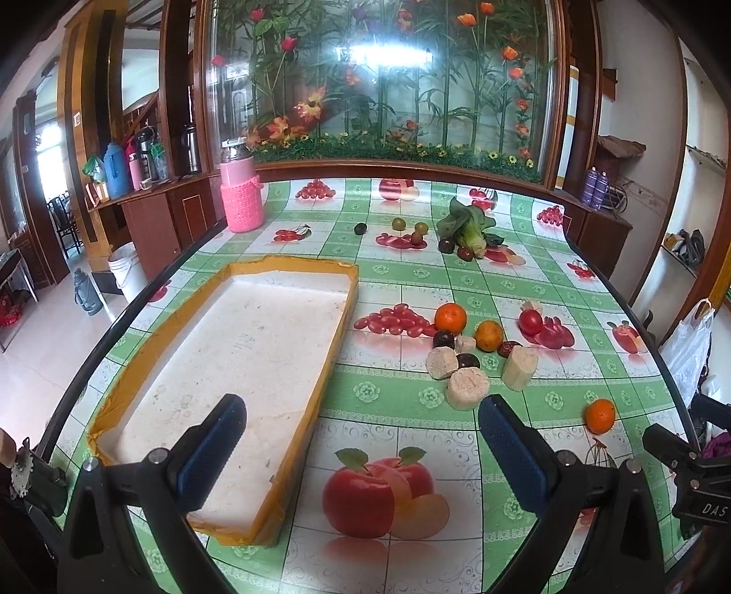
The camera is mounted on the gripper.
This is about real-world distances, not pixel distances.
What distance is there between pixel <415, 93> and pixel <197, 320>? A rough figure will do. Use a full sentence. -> Measured point to point, pixel <415, 93> and pixel <197, 320> are 52 inches apart.
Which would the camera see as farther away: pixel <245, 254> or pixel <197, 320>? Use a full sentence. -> When pixel <245, 254> and pixel <197, 320> are compared by camera distance, the farther is pixel <245, 254>.
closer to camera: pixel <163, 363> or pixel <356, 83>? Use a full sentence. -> Looking at pixel <163, 363> and pixel <356, 83>, the camera sits closer to pixel <163, 363>.
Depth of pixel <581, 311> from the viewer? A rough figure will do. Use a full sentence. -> The distance between the camera and pixel <581, 311> comes out to 13 inches.
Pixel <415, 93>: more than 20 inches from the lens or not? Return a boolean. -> true
